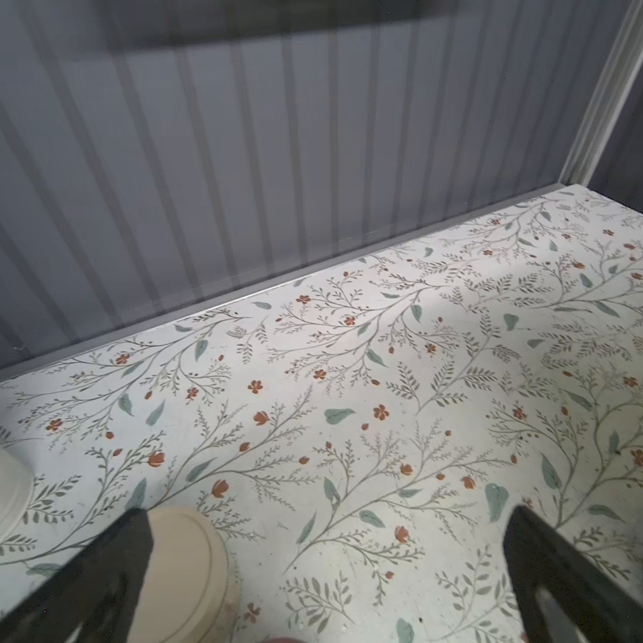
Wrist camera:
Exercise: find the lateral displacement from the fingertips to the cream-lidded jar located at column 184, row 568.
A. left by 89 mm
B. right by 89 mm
A
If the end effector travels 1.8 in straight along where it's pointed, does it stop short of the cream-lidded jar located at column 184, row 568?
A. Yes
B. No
A
